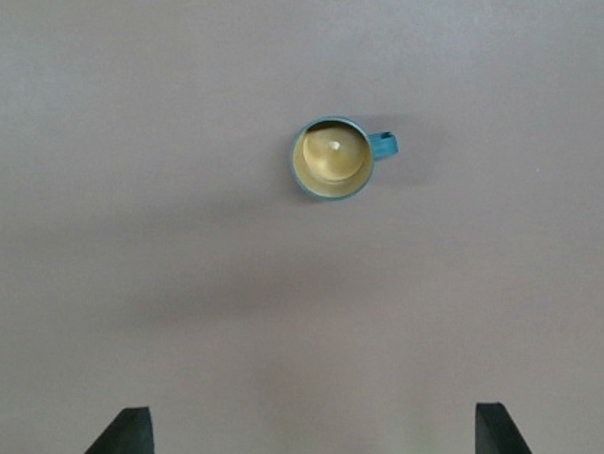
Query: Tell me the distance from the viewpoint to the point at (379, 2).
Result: 58.1 cm, roughly.
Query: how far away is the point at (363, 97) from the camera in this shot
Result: The point at (363, 97) sits about 60.8 cm away.
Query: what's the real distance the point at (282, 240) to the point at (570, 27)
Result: Around 40.1 cm.
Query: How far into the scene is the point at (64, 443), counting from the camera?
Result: Looks like 75.6 cm.
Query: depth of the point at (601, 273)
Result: Maybe 62.7 cm.
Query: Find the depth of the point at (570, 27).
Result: Its depth is about 56.6 cm.
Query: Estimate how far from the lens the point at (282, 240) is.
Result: Depth: 65.8 cm.
